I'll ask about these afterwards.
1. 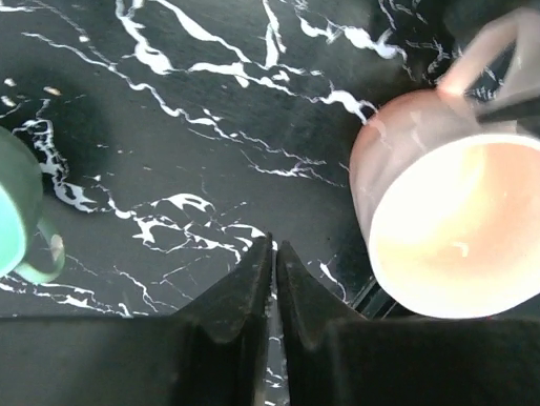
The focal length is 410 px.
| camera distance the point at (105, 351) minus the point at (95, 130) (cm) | -21 |
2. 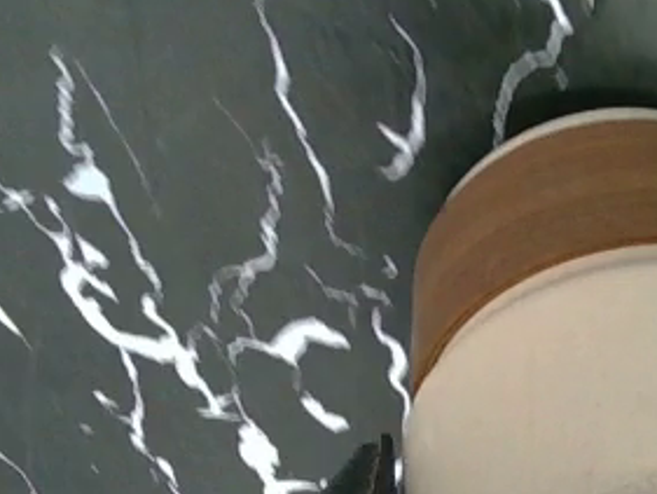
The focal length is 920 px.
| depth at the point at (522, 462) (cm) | 9 |
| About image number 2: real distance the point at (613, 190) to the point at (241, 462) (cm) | 12 |
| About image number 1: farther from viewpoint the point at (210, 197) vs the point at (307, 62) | point at (210, 197) |
